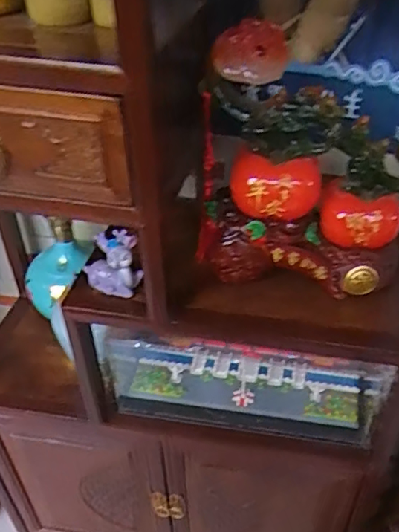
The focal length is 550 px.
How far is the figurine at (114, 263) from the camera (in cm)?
65.6
